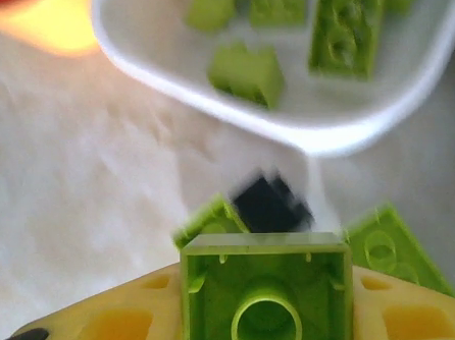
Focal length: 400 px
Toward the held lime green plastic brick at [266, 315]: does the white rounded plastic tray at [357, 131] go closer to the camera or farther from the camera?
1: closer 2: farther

1: closer

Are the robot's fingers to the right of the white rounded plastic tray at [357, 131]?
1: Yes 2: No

2: No

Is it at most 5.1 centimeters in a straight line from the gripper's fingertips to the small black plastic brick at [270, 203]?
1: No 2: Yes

1: No

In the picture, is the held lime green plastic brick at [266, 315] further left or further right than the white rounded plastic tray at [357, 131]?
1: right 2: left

2: left

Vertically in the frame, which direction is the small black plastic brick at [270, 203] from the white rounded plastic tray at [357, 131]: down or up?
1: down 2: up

1: down

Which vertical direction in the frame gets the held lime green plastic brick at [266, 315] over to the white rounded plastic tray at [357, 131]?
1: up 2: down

1: up

